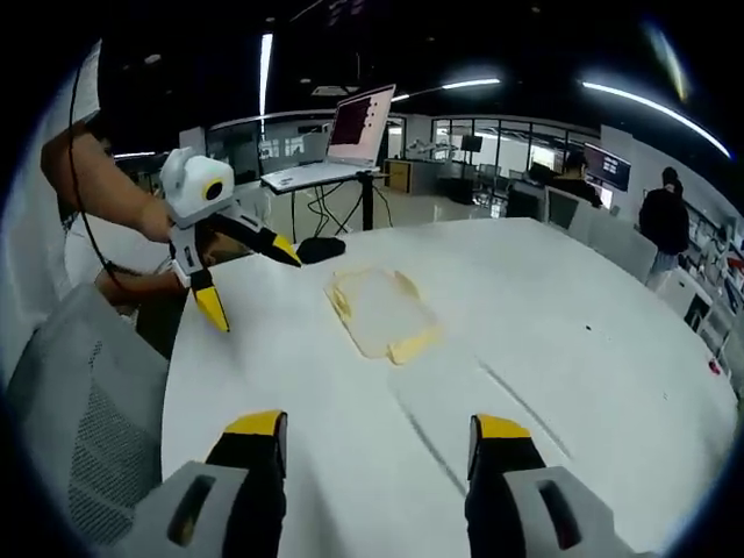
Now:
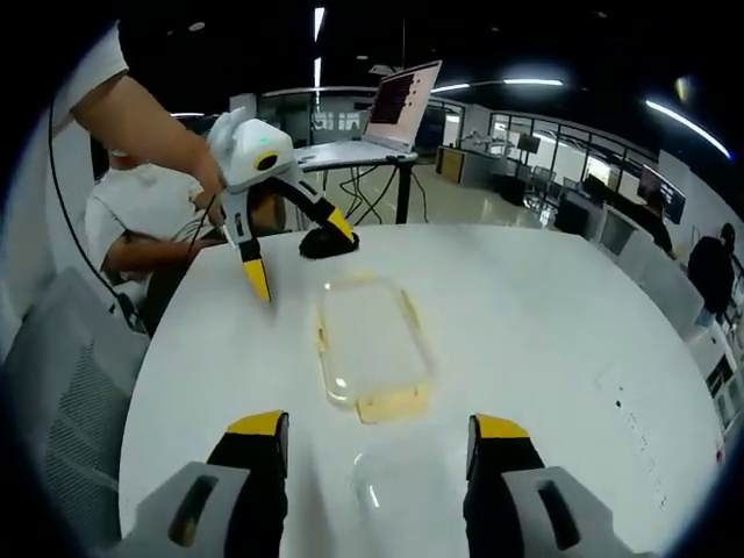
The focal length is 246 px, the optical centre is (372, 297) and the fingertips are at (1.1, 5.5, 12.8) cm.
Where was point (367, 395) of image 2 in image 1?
[395, 342]
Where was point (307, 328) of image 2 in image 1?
[326, 308]
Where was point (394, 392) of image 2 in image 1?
[412, 338]
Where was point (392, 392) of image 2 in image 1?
[410, 338]
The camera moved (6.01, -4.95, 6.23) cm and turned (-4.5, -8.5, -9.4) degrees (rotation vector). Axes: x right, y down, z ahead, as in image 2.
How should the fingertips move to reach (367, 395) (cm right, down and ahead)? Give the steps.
Same point in image 1: (395, 342)
Lens distortion: too large to triangulate
Depth by eye ≈ 20.6 cm
Right of the camera ≈ -0.4 cm
Down from the camera ≈ 8.8 cm
From the fingertips = (right, down, depth) - fingertips = (-0.4, 8.8, 20.6) - (1.1, 5.5, 12.8) = (-1.5, 3.3, 7.8) cm
Is that point where the fingertips would close? no
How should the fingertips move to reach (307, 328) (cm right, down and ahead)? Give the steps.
Same point in image 1: (326, 308)
Lens distortion: small
Corrected for the turn = (326, 308) rotated by (4.5, 8.5, 9.4) degrees = (363, 284)
Disparity in x = 363 - 307 = 56 px
Pixels from centre = 363 - 372 = -9 px
Depth = (focal length × move right - pixels from centre × move ahead) / disparity = (246 × 6.01 - (-9) × 6.23) / 56 = (1478.46 - (-56.07)) / 56 = 1534.53 / 56 = 27.4 cm
Right of the camera ≈ -7.6 cm
Down from the camera ≈ 3.6 cm
From the fingertips = (right, down, depth) - fingertips = (-7.6, 3.6, 27.4) - (1.1, 5.5, 12.8) = (-8.7, -1.9, 14.6) cm
Is that point where the fingertips would close? no
